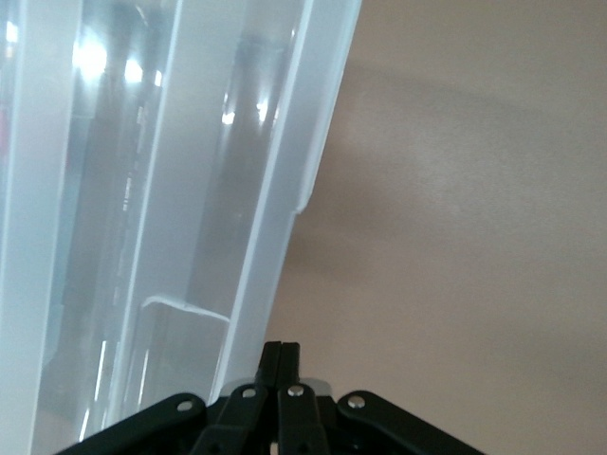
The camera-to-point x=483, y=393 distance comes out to 12.2 inches.
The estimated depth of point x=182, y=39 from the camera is 5.7 inches.
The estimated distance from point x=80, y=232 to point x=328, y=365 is 9.1 inches.
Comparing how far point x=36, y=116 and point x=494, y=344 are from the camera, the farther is point x=494, y=344.
